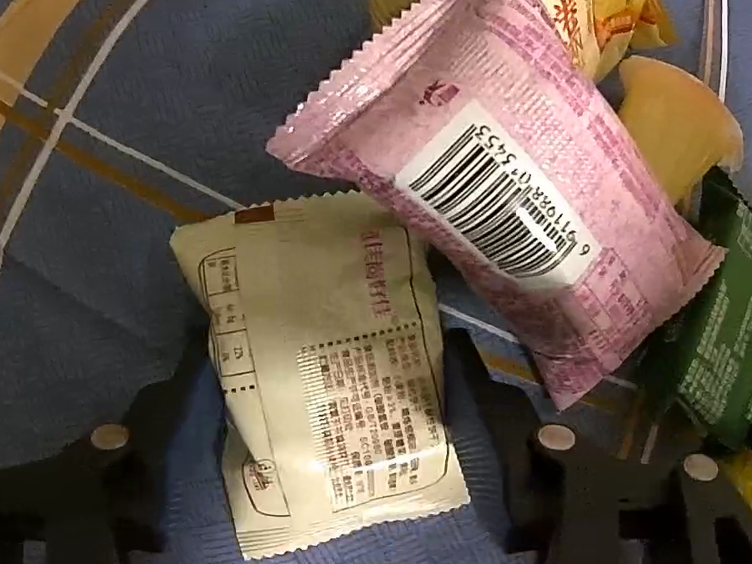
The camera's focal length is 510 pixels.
Between the pink packet @ (497, 188) and the cream snack packet @ (330, 371), which has the smaller pixel column number, counting from the image's left edge: the pink packet @ (497, 188) or the cream snack packet @ (330, 371)?
1. the pink packet
2. the cream snack packet
2
Counting pixel columns from the left edge, does the cream snack packet @ (330, 371) sit in a higher-numbered column than the pink packet @ (497, 188)?
1. yes
2. no
2
